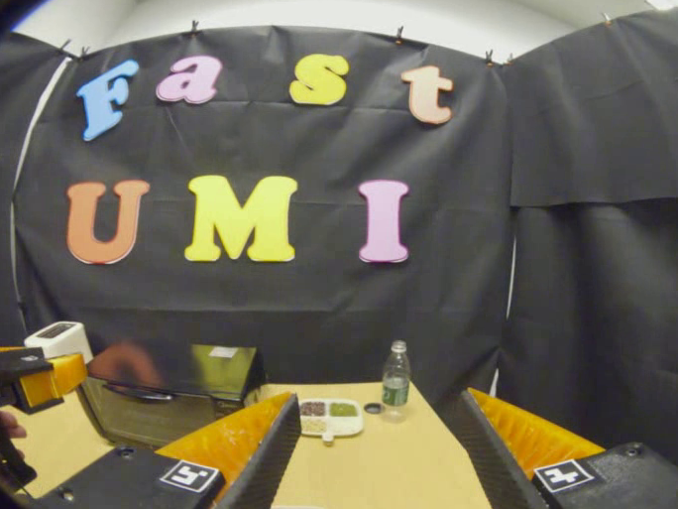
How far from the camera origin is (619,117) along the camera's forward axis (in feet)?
1.926

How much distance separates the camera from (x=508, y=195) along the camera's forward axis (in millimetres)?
1073

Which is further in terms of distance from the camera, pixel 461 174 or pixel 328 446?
pixel 461 174

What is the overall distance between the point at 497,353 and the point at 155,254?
1273 millimetres

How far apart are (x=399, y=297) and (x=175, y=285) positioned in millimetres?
757

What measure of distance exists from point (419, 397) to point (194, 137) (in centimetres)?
116.3

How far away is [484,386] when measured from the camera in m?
1.022

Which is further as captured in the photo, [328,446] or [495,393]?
[495,393]

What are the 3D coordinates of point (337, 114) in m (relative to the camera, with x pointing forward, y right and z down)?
(1.075, -0.019, -0.584)

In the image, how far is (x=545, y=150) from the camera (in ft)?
2.966

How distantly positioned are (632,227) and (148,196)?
56.72 inches

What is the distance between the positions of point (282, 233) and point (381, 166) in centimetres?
43.7

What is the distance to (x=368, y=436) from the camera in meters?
0.579

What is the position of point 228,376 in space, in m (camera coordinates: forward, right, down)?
(0.503, -0.202, 0.238)

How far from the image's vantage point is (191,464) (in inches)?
2.71

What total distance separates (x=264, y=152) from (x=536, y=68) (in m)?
1.210

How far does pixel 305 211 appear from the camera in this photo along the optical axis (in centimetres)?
105.7

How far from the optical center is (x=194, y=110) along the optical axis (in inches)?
37.48

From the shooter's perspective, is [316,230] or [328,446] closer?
[328,446]

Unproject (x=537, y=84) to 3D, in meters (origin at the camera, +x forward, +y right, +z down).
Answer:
(0.952, 0.785, -0.828)

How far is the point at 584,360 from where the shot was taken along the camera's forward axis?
0.632 metres
